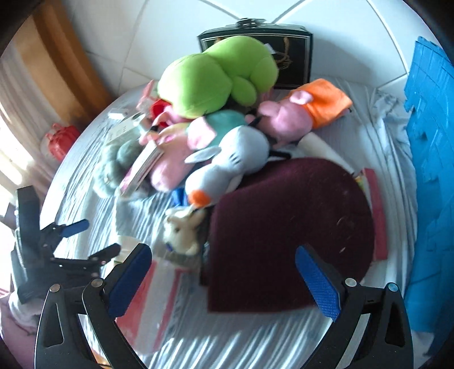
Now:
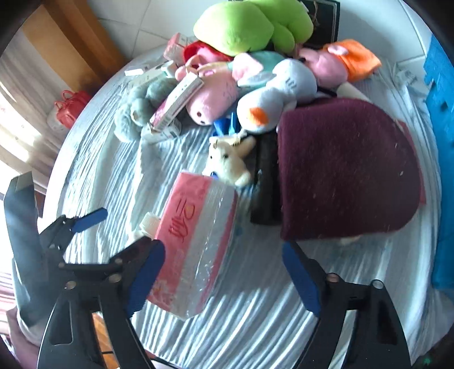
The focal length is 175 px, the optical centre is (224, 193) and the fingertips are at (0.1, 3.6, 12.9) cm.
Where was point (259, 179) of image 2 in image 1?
[205, 250]
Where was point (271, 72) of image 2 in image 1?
[218, 146]
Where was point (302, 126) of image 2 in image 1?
[232, 215]
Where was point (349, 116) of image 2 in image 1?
[286, 196]
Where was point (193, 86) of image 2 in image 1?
[153, 156]
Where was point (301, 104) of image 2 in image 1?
[249, 175]
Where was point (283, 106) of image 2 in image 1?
[228, 182]
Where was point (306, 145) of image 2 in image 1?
[234, 234]
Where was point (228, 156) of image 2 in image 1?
[180, 229]
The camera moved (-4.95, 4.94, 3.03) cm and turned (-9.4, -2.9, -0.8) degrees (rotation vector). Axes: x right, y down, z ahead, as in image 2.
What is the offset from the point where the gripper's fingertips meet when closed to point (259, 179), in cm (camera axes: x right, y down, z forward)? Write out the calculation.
Same point in image 1: (205, 250)
Lens distortion: small
Corrected for the turn = (205, 250) rotated by (9.4, 2.9, 0.8) degrees = (214, 219)
Parallax in x = 214 − 259 = -45 px
Pixels from centre = 214 − 224 = -10 px
Depth = (focal length × move right − pixels from centre × move ahead) / parallax = (175 × (-4.95) − (-10) × 3.03) / (-45) = (-866.25 − (-30.3)) / (-45) = -835.95 / (-45) = 18.6 cm
Right of the camera = (x − centre x) × depth / focal length = (259 − 224) × 18.6 / 175 = 3.7 cm
Down from the camera = (y − centre y) × depth / focal length = (179 − 193) × 18.6 / 175 = -1.5 cm
Offset = (right, down, depth) − fingertips = (3.7, -1.5, 18.6) − (0.1, 3.6, 12.9) = (3.6, -5.1, 5.7) cm
If I closed now, would that point be between the fingertips? no
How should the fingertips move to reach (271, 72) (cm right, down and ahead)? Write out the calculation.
Same point in image 1: (218, 146)
Lens distortion: too large to triangulate
Depth ≈ 15.9 cm
Right of the camera ≈ 5.4 cm
Down from the camera ≈ -13.8 cm
Offset = (right, down, depth) − fingertips = (5.4, -13.8, 15.9) − (0.1, 3.6, 12.9) = (5.3, -17.4, 3.0) cm
If I closed now, would that point be between the fingertips? no
